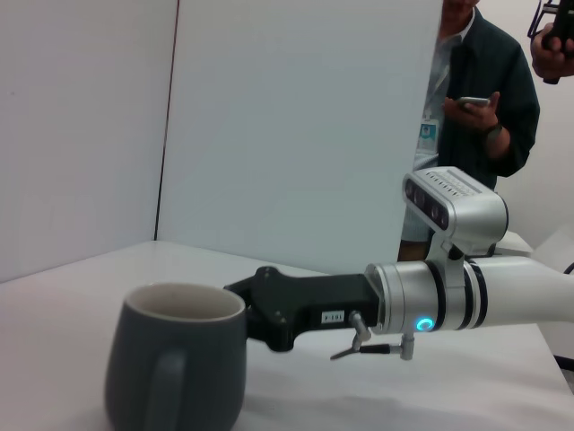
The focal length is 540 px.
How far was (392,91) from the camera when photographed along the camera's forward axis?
0.770m

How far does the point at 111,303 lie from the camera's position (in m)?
0.601

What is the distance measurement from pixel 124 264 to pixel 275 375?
0.360 m

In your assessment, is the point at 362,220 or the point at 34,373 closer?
the point at 34,373

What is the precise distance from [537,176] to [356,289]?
1357 mm

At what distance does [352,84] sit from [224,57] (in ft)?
0.658

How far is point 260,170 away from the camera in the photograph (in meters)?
0.833

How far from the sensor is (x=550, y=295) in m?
0.412

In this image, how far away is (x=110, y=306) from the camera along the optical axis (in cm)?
58.8

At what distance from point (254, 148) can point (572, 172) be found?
1118 millimetres

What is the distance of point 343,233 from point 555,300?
41.4cm

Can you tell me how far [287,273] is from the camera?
79.7cm

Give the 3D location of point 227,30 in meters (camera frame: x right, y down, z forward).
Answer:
(-0.080, -0.282, 0.824)

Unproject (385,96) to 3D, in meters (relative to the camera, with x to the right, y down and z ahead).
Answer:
(0.147, -0.171, 0.774)

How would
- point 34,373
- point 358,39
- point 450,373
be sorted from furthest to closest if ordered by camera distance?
1. point 358,39
2. point 450,373
3. point 34,373

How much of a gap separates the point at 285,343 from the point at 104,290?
330mm

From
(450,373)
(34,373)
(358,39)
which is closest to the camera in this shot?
(34,373)

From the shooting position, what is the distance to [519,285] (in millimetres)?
409

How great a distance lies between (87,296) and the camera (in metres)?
0.612

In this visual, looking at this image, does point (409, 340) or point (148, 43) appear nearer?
point (409, 340)

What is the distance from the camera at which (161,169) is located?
86.9 cm

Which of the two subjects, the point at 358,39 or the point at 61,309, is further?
the point at 358,39

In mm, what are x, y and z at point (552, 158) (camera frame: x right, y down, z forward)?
(764, -168, 1558)
